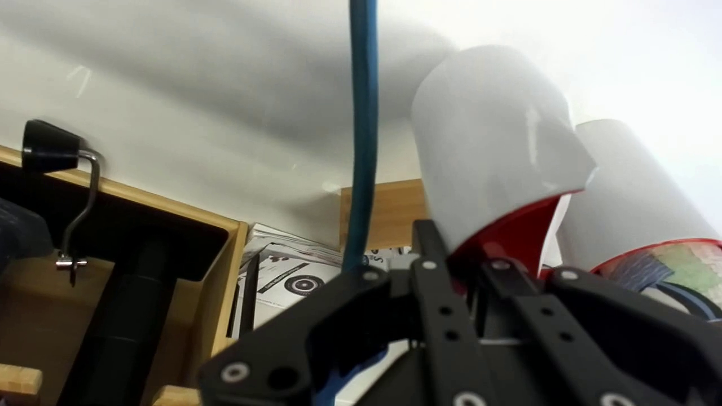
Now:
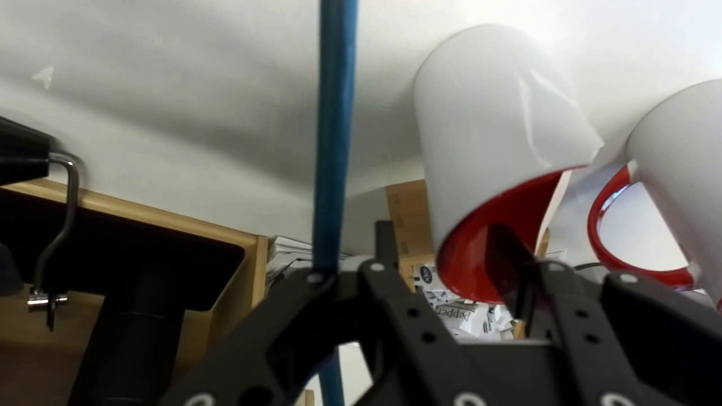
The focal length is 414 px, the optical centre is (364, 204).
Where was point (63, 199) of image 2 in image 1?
[87, 185]
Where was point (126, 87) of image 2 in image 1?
[138, 105]
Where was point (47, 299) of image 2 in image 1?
[71, 261]
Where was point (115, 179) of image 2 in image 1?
[128, 171]
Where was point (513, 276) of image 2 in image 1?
on the gripper
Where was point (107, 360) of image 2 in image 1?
[114, 310]
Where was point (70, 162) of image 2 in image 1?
[93, 157]
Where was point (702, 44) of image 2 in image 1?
[585, 95]
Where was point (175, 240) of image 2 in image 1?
[172, 221]
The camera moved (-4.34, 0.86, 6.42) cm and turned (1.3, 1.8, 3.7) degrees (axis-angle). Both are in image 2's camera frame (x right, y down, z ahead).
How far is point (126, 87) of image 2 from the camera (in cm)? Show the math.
In image 1: (138, 105)
Lens distortion: small
Without the rotation = (138, 105) rotated by (-1.3, -1.8, -3.7) degrees = (116, 129)
Disparity in y = 129 - 87 = 42 px
Pixels from centre = 129 - 204 = -75 px
Depth = (focal length · move down - pixels from centre · move ahead) / disparity = (414 · 0.86 - (-75) · 6.42) / 42 = (356.04 - (-481.5)) / 42 = 837.54 / 42 = 19.9 cm
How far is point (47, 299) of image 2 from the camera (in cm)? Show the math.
In image 1: (71, 261)
Lens distortion: small
Without the rotation = (71, 261) rotated by (-1.3, -1.8, -3.7) degrees = (55, 292)
Disparity in x = 55 - 47 = 8 px, too small to triangulate
Depth ≈ 27.6 cm
